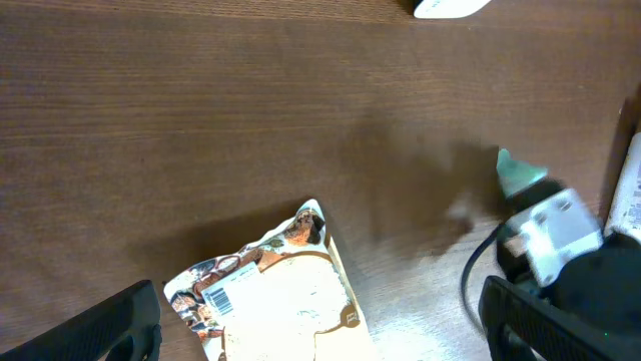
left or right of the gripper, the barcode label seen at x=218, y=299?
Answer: Left.
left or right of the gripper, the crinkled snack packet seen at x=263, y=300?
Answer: Left.
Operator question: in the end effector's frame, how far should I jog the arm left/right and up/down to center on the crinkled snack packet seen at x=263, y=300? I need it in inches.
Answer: Left by 2.0 in, down by 5.9 in.
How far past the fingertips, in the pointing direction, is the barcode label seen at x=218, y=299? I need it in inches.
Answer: 5.1 in.
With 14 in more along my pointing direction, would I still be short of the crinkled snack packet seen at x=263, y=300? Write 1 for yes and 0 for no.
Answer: 0
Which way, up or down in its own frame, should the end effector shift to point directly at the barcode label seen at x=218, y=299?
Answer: Down.
